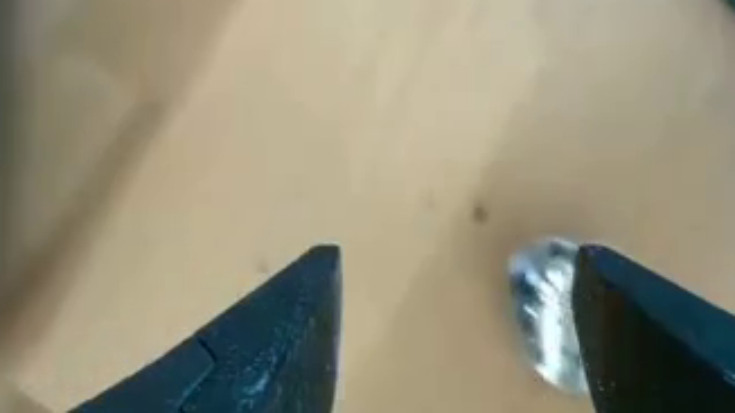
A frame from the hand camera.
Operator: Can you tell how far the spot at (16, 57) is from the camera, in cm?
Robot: 24.0 cm
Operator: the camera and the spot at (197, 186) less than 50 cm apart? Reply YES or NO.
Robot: YES
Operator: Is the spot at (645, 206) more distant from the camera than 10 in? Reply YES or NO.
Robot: NO
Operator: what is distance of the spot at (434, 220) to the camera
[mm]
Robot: 226 mm
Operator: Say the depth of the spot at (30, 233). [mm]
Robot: 243 mm
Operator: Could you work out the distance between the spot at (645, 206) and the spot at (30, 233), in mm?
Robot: 196 mm
